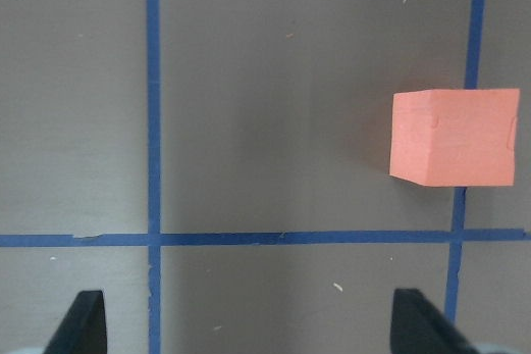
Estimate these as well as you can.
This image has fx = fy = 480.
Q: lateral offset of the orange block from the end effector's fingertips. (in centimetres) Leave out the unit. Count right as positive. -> 14.1
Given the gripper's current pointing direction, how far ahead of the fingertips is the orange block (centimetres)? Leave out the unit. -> 16.5
